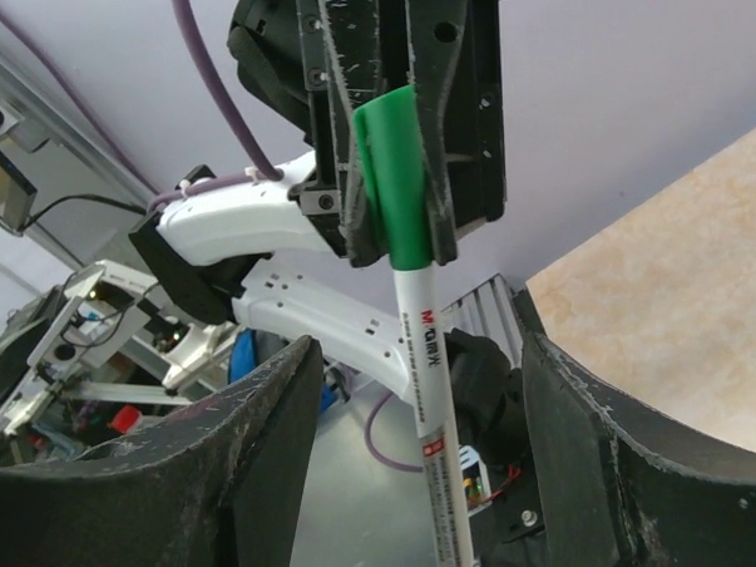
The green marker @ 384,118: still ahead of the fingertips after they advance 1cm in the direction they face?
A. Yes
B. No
A
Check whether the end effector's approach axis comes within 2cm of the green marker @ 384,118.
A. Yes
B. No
B
